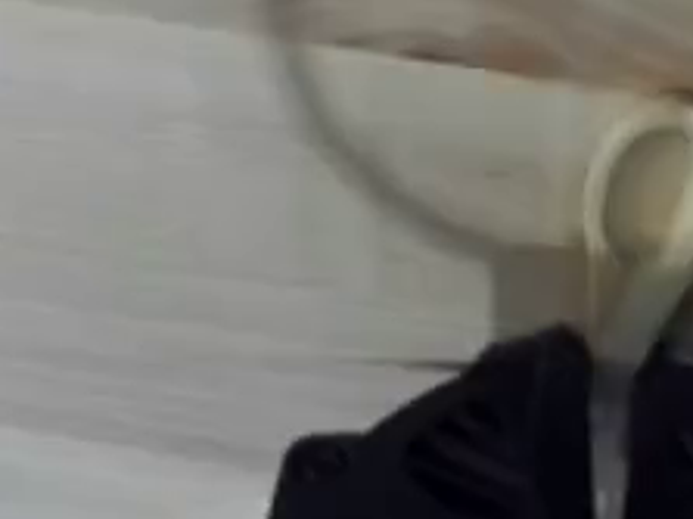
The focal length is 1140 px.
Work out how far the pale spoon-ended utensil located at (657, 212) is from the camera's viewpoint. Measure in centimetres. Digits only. 19.5
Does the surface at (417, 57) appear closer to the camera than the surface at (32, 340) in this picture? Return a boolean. true
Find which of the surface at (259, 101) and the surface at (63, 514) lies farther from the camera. surface at (63, 514)
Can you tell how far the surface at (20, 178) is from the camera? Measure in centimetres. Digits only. 22.8
